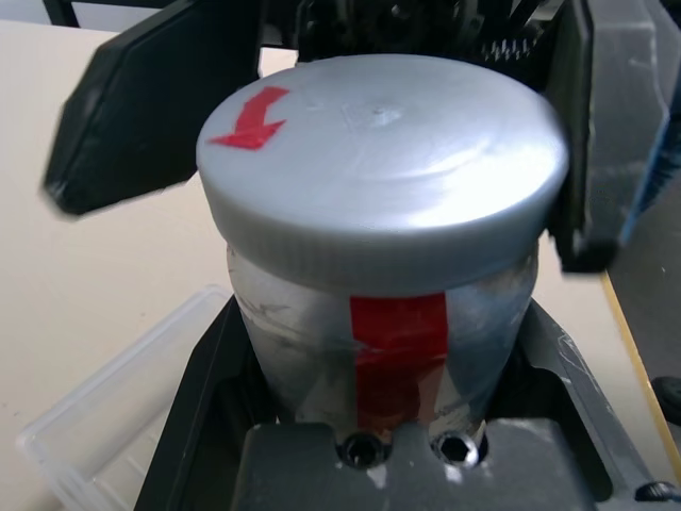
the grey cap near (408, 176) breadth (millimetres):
53
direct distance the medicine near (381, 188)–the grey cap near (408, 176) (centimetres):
0.4
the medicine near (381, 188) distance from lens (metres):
0.056
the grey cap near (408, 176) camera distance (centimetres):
5.7
